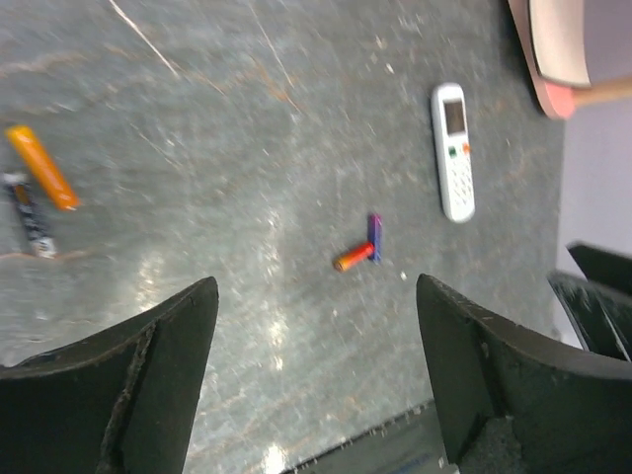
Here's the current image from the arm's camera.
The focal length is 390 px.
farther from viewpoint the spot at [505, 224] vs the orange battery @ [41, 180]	the spot at [505, 224]
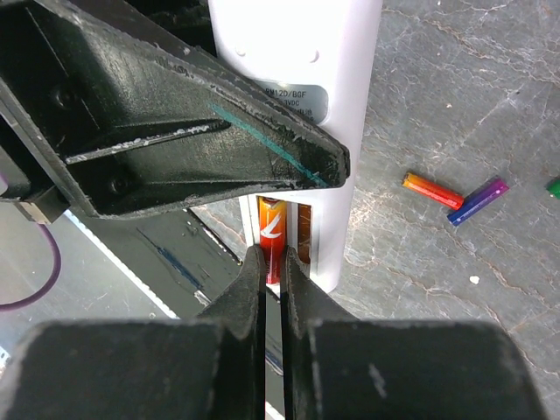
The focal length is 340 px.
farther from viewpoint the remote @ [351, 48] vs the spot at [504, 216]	the spot at [504, 216]
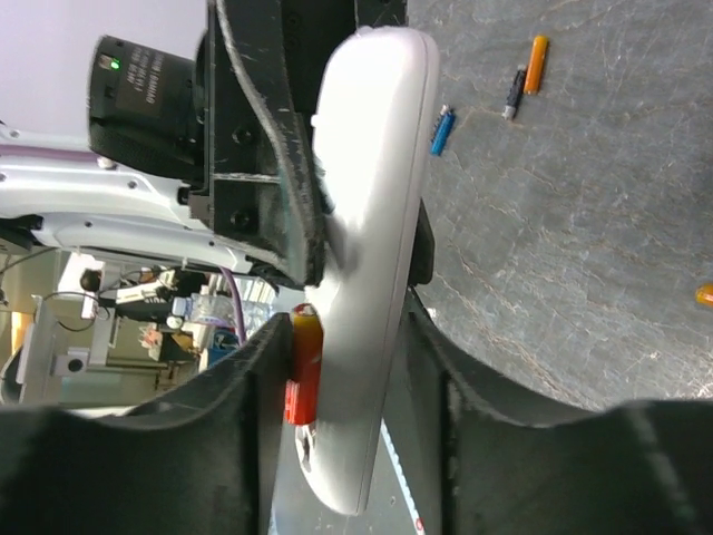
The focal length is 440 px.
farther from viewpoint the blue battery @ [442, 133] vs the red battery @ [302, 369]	the blue battery
